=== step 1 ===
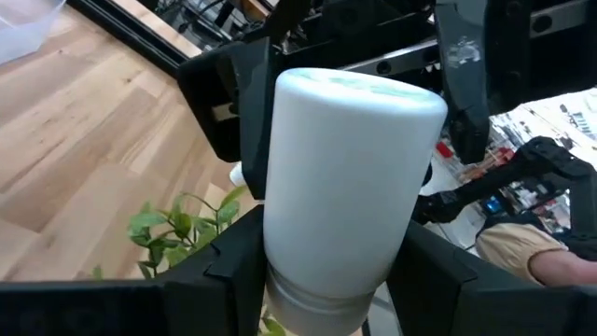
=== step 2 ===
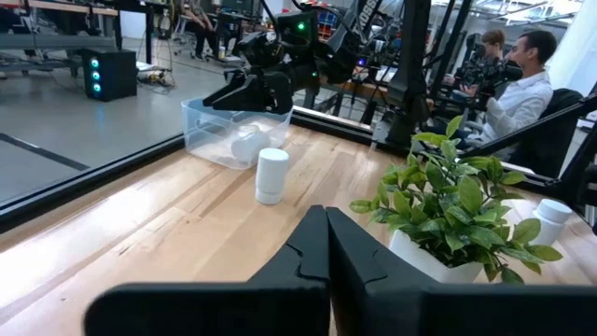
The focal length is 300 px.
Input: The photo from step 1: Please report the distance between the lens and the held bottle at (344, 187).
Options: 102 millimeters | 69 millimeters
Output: 69 millimeters
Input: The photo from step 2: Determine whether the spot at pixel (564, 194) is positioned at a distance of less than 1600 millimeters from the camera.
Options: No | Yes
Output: Yes
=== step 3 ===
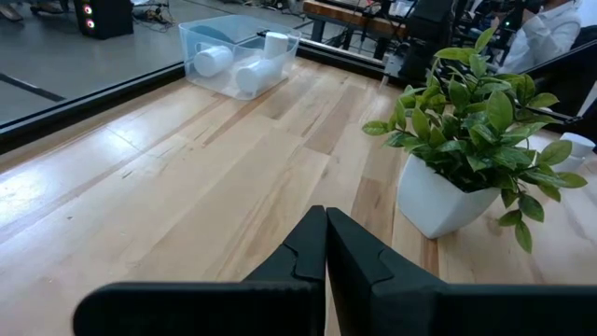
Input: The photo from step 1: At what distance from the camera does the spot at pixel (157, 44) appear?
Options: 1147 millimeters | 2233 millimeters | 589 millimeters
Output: 589 millimeters
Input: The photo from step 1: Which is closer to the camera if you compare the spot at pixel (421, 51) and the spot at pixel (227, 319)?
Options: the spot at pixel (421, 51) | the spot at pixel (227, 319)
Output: the spot at pixel (227, 319)
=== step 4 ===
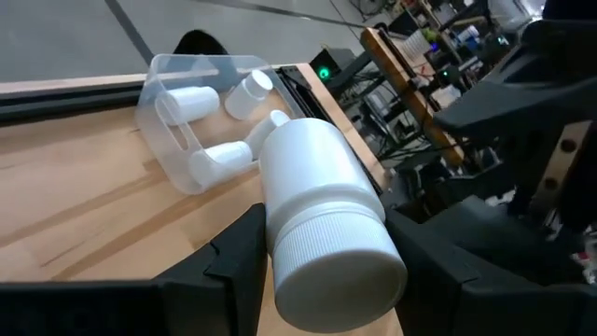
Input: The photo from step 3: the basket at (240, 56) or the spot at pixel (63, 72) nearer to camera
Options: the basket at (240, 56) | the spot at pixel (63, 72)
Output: the basket at (240, 56)
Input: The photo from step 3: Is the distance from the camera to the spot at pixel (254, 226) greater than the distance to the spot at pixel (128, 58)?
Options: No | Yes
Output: No
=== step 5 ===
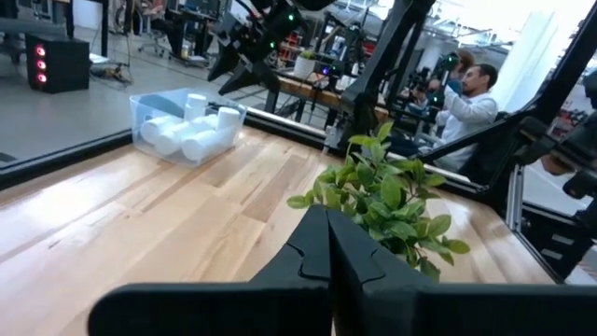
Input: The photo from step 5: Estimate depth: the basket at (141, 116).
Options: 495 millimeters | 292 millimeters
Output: 495 millimeters
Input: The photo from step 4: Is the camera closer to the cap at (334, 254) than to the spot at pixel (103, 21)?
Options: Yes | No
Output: Yes
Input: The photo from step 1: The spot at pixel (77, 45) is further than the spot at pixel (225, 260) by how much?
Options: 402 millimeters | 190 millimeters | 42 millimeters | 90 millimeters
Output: 402 millimeters
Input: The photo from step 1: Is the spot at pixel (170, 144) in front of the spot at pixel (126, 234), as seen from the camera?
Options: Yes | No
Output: No
